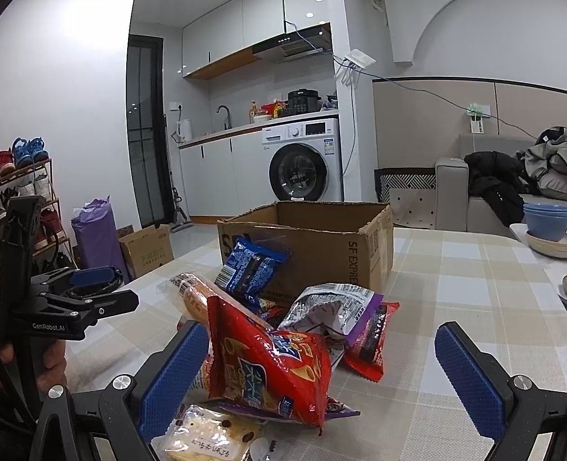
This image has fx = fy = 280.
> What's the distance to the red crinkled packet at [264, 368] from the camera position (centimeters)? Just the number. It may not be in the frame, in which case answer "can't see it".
15.2
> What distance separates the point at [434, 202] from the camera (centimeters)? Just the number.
247.9
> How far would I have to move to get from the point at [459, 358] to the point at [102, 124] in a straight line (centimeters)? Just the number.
238.0
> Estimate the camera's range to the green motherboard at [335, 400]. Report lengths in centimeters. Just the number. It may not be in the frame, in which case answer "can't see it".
can't see it
